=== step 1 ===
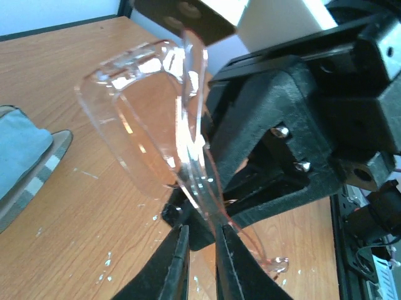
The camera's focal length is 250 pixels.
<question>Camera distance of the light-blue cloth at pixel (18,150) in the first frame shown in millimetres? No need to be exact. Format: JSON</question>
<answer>{"answer_mm": 289}</answer>
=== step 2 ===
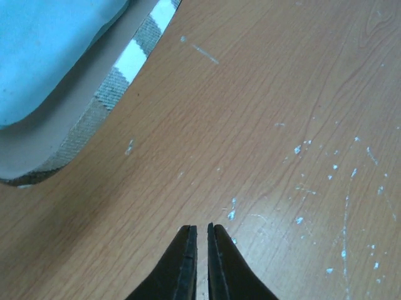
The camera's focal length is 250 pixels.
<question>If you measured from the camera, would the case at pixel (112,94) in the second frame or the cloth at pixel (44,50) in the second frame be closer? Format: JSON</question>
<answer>{"answer": "case"}</answer>
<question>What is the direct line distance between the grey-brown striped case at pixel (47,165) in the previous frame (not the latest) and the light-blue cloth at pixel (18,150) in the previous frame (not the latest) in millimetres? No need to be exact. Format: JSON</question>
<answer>{"answer_mm": 63}</answer>
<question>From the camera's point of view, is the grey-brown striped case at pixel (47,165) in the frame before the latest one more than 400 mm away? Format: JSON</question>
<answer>{"answer": false}</answer>
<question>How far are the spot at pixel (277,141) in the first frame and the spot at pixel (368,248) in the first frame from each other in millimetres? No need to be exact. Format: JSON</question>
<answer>{"answer_mm": 515}</answer>
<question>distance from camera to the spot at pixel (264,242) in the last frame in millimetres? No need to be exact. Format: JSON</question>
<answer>{"answer_mm": 170}</answer>
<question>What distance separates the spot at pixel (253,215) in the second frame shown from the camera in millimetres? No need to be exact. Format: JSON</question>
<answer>{"answer_mm": 171}</answer>
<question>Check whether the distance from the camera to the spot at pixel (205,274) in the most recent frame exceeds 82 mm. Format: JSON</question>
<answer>{"answer": true}</answer>
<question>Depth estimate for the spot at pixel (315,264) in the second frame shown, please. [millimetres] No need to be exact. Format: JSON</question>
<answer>{"answer_mm": 184}</answer>
